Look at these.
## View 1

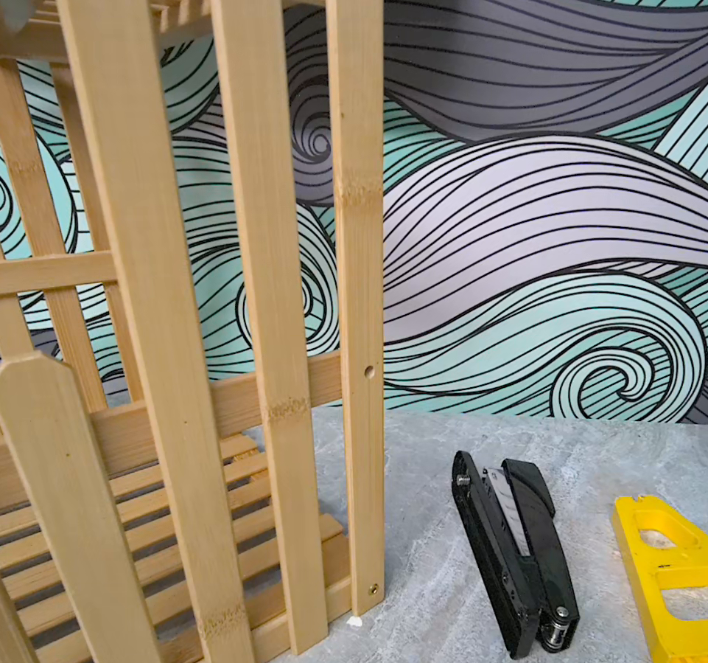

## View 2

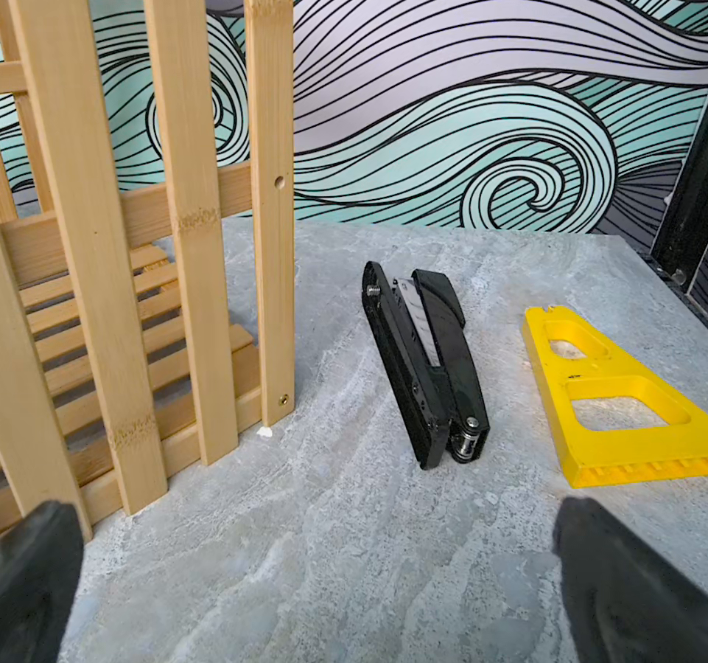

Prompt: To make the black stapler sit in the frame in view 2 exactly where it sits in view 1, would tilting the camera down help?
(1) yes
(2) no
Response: (2)

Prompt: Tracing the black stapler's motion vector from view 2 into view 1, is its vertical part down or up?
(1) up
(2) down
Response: (2)

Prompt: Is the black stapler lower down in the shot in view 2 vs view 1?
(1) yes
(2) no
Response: (2)

